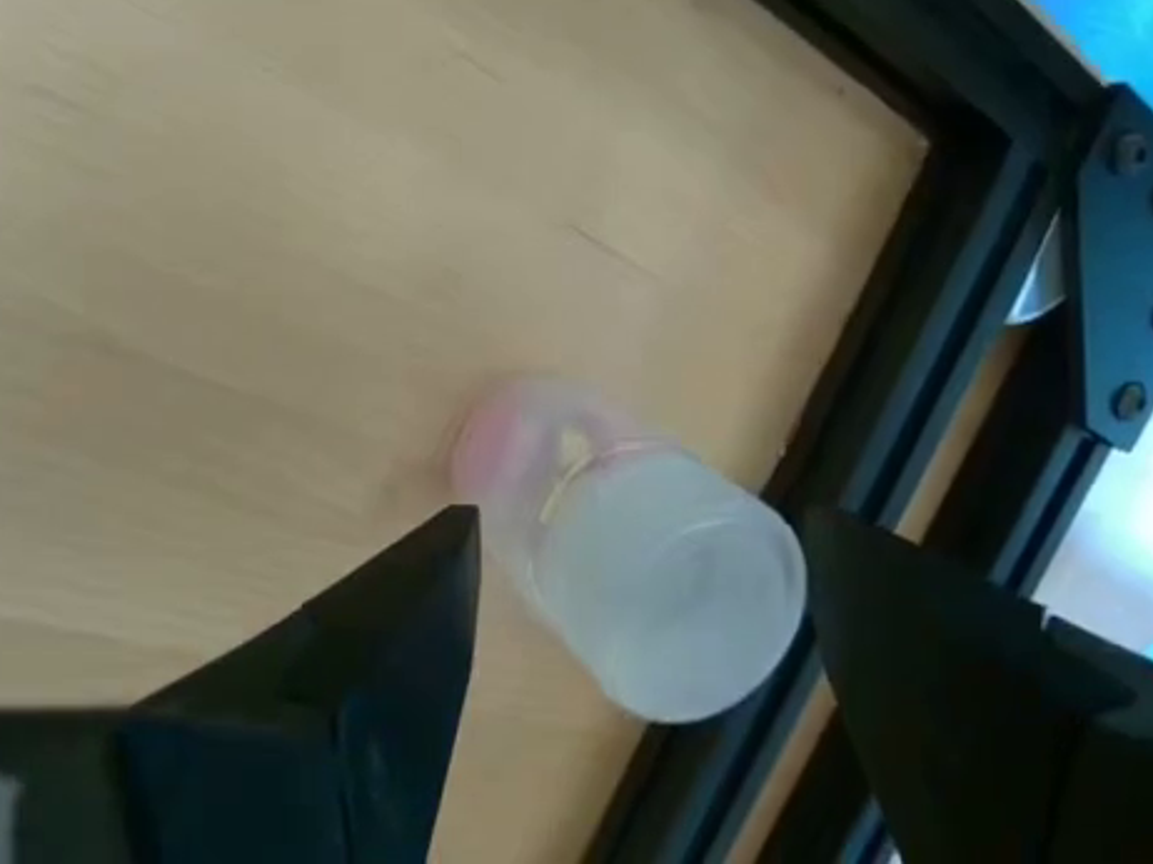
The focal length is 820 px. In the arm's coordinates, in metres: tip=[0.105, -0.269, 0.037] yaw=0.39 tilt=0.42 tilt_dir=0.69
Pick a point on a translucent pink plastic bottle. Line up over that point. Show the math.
Translucent pink plastic bottle: pixel (652, 560)
Where the gripper would land: (633, 555)
Gap right in the image ≈ -0.001 m
Gap up in the image ≈ 0.003 m
Image right, in the arm's axes = (cos(yaw), sin(yaw)) = (cos(0.39), sin(0.39)) = (0.925, 0.380)
Image up, in the arm's axes = (-sin(yaw), cos(yaw)) = (-0.380, 0.925)
Move = gap right · image right + gap up · image up = -0.001 · (0.925, 0.380) + 0.003 · (-0.380, 0.925) = (-0.002, 0.002) m
Goal = tip + move = (0.105, -0.269) + (-0.002, 0.002) = (0.103, -0.267) m
Distance to move = √((-0.002)² + 0.002²) = 0.003 m
Lined up to begin with (within 0.02 m)? 0.003 < 0.02, so yes
